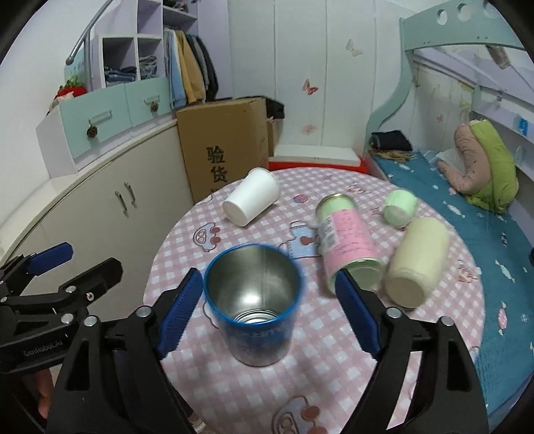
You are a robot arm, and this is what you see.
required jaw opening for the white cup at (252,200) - 2.4 in
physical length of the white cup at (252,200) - 4.2 in
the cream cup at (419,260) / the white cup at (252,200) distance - 10.0 in
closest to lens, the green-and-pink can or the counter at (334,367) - The counter
